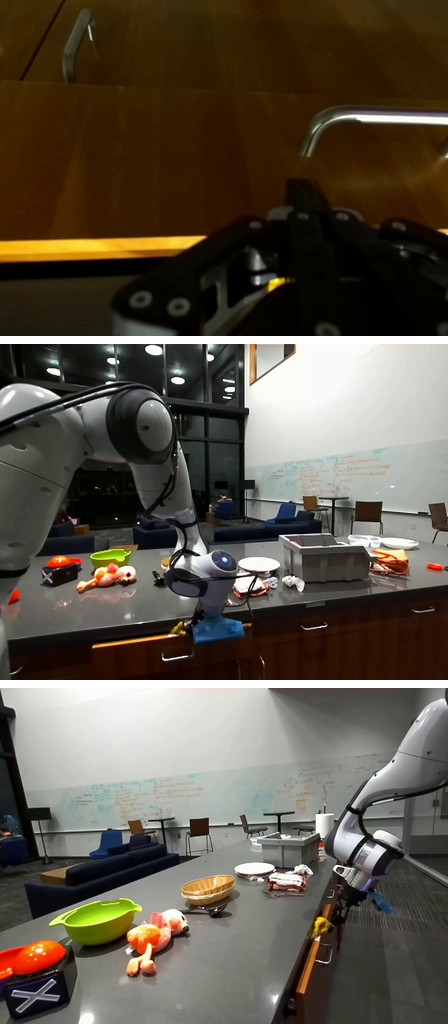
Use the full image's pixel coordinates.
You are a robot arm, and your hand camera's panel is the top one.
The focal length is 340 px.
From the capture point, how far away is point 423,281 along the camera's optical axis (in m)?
0.084

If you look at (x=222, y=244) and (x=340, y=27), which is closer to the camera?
(x=222, y=244)

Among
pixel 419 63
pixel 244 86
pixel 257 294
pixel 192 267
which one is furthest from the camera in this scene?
pixel 419 63

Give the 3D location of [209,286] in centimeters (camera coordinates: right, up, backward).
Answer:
(-0.4, -3.3, -9.7)

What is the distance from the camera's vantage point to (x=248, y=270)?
12.1cm

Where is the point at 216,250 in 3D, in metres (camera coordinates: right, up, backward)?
(-0.002, -0.025, -0.105)

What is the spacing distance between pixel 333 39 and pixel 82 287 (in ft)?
1.317

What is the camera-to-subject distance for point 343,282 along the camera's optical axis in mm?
94

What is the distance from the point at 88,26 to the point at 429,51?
41.2 cm

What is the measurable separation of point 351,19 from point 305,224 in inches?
17.75

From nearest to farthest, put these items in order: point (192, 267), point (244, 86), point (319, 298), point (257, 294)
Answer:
point (319, 298)
point (192, 267)
point (257, 294)
point (244, 86)

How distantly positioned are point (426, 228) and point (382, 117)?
0.087 m

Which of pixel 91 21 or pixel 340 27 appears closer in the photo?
pixel 91 21

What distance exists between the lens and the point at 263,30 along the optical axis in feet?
1.414

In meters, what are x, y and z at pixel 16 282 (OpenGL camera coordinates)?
(-0.094, -0.052, -0.161)

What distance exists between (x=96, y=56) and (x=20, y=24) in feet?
0.352

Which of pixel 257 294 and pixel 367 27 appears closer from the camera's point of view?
pixel 257 294

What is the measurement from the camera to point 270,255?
0.394ft

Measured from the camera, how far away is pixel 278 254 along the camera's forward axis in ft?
0.397

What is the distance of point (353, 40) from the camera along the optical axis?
432mm

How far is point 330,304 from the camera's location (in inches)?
2.92

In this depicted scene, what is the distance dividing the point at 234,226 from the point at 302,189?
0.047 m

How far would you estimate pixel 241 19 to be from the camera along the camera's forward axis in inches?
17.60
